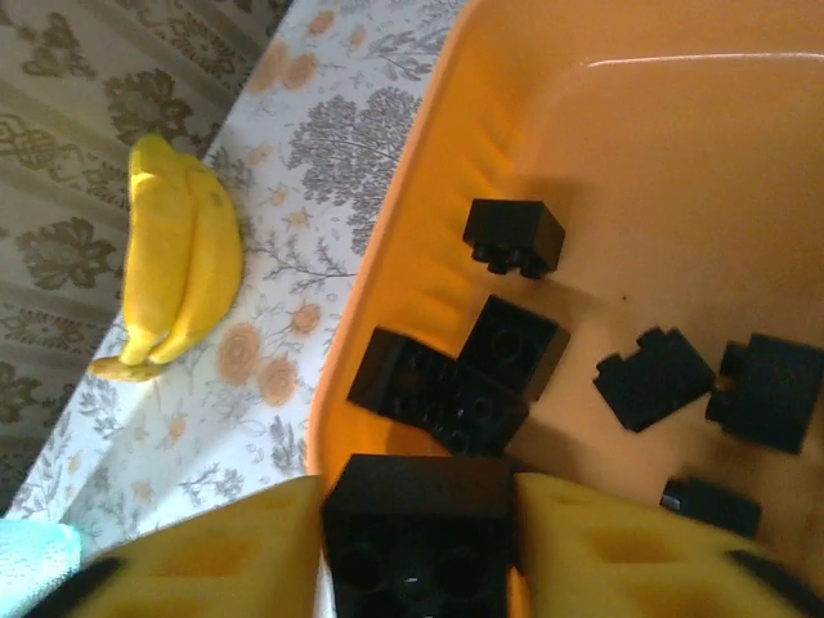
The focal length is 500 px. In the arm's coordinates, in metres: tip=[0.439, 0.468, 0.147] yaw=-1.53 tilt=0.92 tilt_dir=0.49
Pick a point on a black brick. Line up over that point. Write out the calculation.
Black brick: at (412, 516)
Spot straight below the gripper: (422, 500)
Error right in the image ≈ 0.004 m
Error up in the image ≈ -0.002 m
Image right, in the arm's axes = (cos(yaw), sin(yaw)) = (cos(-1.53), sin(-1.53)) = (0.041, -0.999)
Image up, in the arm's axes = (-sin(yaw), cos(yaw)) = (0.999, 0.041)
Move = error right · image right + error up · image up = 0.004 · (0.041, -0.999) + (-0.002) · (0.999, 0.041) = (-0.002, -0.004) m
New position = tip + move = (0.439, 0.468) + (-0.002, -0.004) = (0.437, 0.464) m
Distance to move = √((-0.002)² + (-0.004)²) = 0.004 m
Lined up already (within 0.02 m)? 0.004 < 0.02, so yes
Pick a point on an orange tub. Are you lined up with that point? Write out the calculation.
Orange tub: at (388, 246)
Spot straight below the gripper: (422, 500)
Error right in the image ≈ -0.045 m
Error up in the image ≈ 0.092 m
Image right, in the arm's axes = (cos(yaw), sin(yaw)) = (cos(-1.53), sin(-1.53)) = (0.041, -0.999)
Image up, in the arm's axes = (-sin(yaw), cos(yaw)) = (0.999, 0.041)
Move = error right · image right + error up · image up = -0.045 · (0.041, -0.999) + 0.092 · (0.999, 0.041) = (0.090, 0.049) m
New position = tip + move = (0.439, 0.468) + (0.090, 0.049) = (0.529, 0.517) m
Distance to move = √(0.090² + 0.049²) = 0.102 m
Lined up (within 0.02 m)? 0.102 ≥ 0.02, so no
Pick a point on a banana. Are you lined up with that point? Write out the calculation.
Banana: at (182, 258)
Spot straight below the gripper: (422, 500)
Error right in the image ≈ -0.200 m
Error up in the image ≈ 0.135 m
Image right, in the arm's axes = (cos(yaw), sin(yaw)) = (cos(-1.53), sin(-1.53)) = (0.041, -0.999)
Image up, in the arm's axes = (-sin(yaw), cos(yaw)) = (0.999, 0.041)
Move = error right · image right + error up · image up = -0.200 · (0.041, -0.999) + 0.135 · (0.999, 0.041) = (0.127, 0.205) m
New position = tip + move = (0.439, 0.468) + (0.127, 0.205) = (0.566, 0.673) m
Distance to move = √(0.127² + 0.205²) = 0.241 m
Lined up (within 0.02 m)? 0.241 ≥ 0.02, so no
